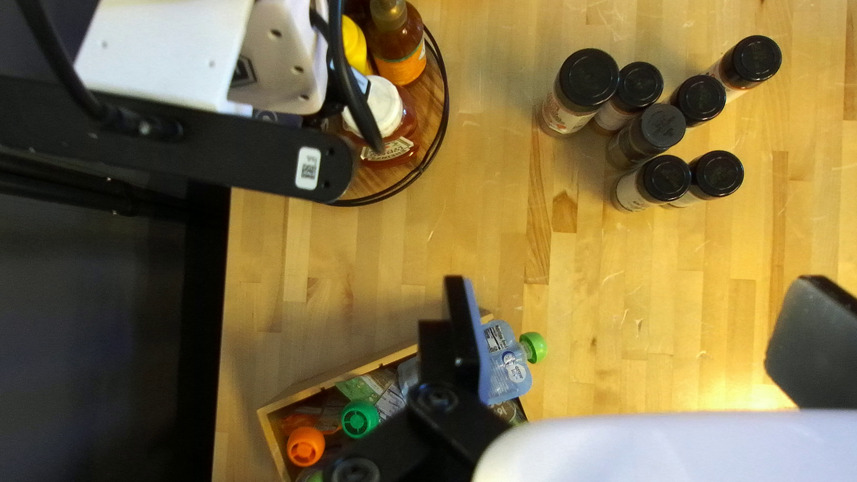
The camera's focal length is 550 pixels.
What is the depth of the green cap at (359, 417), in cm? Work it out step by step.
Physical size ≈ 3.5 cm
Endpoints: (342, 428), (375, 407)
Size in pixels = √((375 - 342)² + (428 - 407)²) = 39 px
Distance = focal length × physical size / size in pixels = 550 × 3.5 / 39 = 49.4 cm
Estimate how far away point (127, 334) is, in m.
0.726
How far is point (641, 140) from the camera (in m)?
0.523
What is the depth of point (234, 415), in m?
0.655
